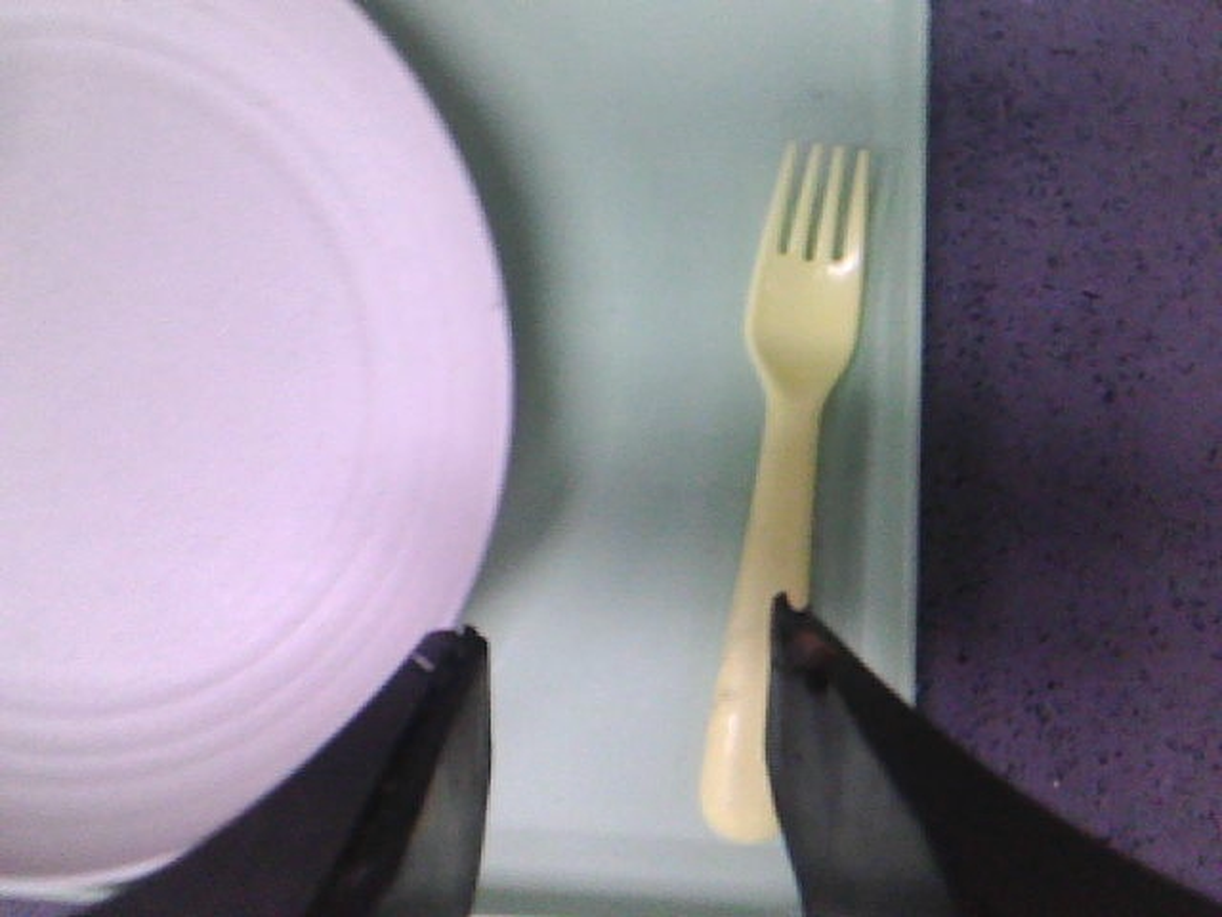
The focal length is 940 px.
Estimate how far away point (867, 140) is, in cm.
21.6
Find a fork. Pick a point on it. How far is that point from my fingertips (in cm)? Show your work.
Where the fingertips would meet: pixel (629, 694), depth ≈ 11.7 cm
Fork: pixel (804, 300), depth ≈ 21.5 cm
Forward = object depth - fingertip depth = 21.5 - 11.7 = 9.8 cm
Right of the fingertips ≈ 4.3 cm
Down from the fingertips ≈ -6.3 cm
Straight-line distance = √(forward² + right² + down²) = √(9.8² + 4.3² + (-6.3)²) = 12.4 cm
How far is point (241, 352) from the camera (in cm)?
22.4
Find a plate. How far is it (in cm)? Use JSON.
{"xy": [256, 342], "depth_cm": 22.4}
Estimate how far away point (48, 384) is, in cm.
22.6
